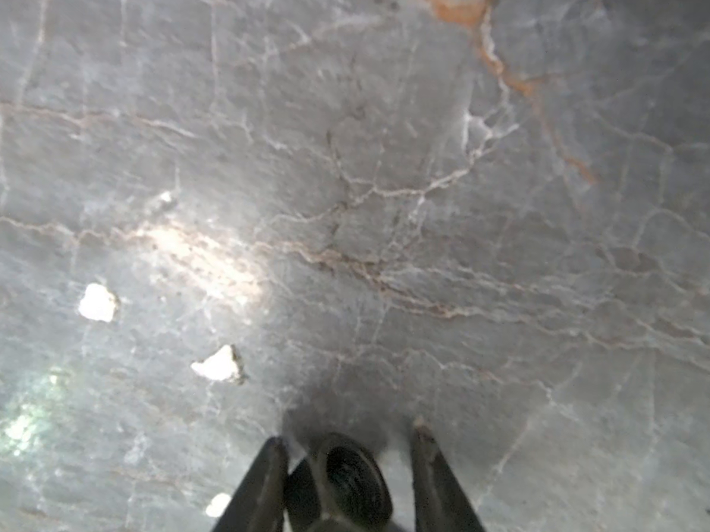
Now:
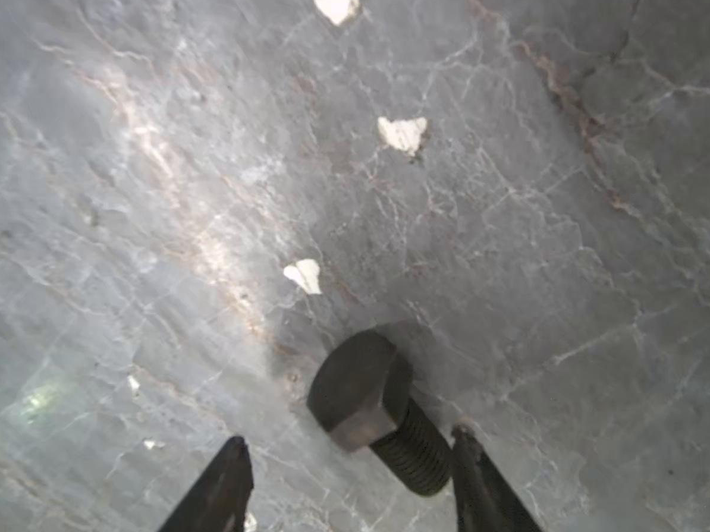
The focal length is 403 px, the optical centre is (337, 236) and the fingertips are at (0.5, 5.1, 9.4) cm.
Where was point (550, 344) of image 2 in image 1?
[481, 459]
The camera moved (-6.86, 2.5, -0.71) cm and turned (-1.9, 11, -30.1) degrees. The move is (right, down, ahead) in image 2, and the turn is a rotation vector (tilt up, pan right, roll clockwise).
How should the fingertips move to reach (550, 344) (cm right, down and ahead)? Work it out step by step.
Match in image 1: (481, 459)
Lens distortion: small
With the camera's turn undone = (481, 459) rotated by (1.9, -11, 30.1) degrees = (280, 459)
Parallax in x = 280 − 550 = -270 px
Pixels from centre = 280 − 337 = -57 px
Depth = (focal length × move right − pixels from centre × move ahead) / parallax = (403 × (-6.86) − (-57) × (-0.71)) / (-270) = (-2764.58 − 40.47) / (-270) = -2805.05 / (-270) = 10.4 cm
Right of the camera ≈ 5.5 cm
Down from the camera ≈ 2.6 cm
Offset = (right, down, depth) − fingertips = (5.5, 2.6, 10.4) − (0.5, 5.1, 9.4) = (5.0, -2.5, 1.0) cm
If I closed now, would that point be between the fingertips? no
